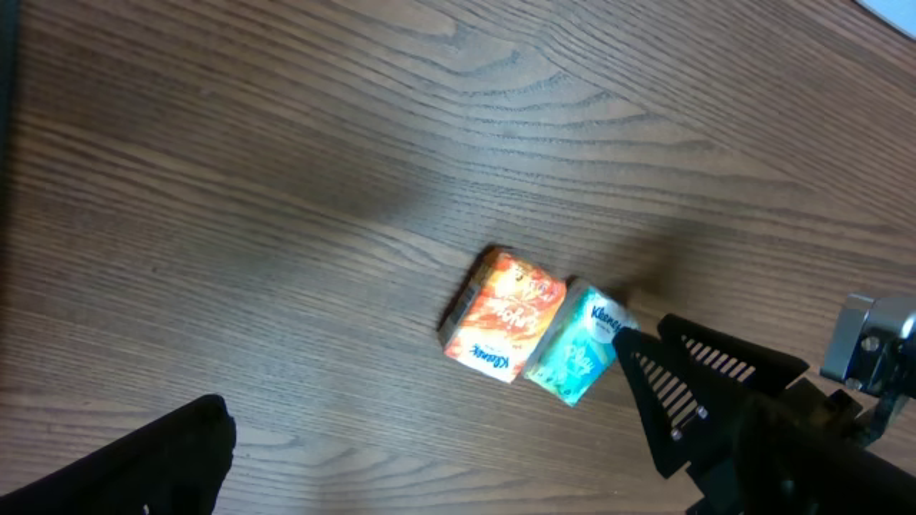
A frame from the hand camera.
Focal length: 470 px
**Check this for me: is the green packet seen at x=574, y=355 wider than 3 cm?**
yes

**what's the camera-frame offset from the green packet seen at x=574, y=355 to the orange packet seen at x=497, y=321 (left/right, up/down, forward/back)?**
left: 5.1 cm, up: 2.4 cm, back: 1.5 cm

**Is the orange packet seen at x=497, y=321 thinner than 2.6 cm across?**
no

